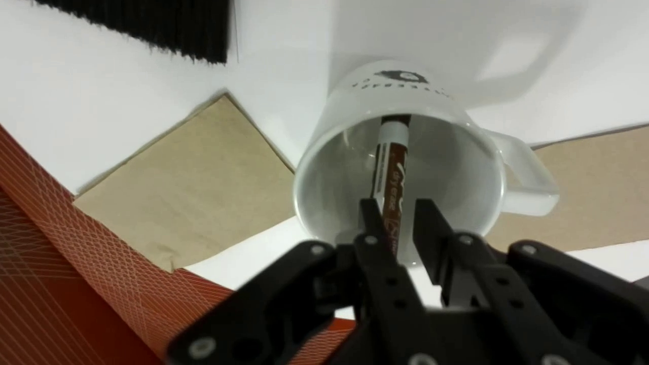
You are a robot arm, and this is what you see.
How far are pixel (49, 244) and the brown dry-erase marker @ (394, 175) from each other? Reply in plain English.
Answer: Measured point to point, pixel (49, 244) and the brown dry-erase marker @ (394, 175) are 32.1in apart.
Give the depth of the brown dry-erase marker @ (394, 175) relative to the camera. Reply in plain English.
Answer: The distance from the camera to the brown dry-erase marker @ (394, 175) is 7.5in.
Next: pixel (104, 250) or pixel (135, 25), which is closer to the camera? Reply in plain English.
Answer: Comparing how far pixel (104, 250) and pixel (135, 25) are from the camera, the nearer is pixel (135, 25).
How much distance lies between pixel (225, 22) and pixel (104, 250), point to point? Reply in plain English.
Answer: Measured point to point, pixel (225, 22) and pixel (104, 250) are 28.0in apart.
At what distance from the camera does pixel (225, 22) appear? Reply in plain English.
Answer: The image puts pixel (225, 22) at a depth of 8.0in.
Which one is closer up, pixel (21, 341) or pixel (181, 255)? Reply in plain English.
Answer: Of pixel (21, 341) and pixel (181, 255), the lower depth value goes to pixel (181, 255).
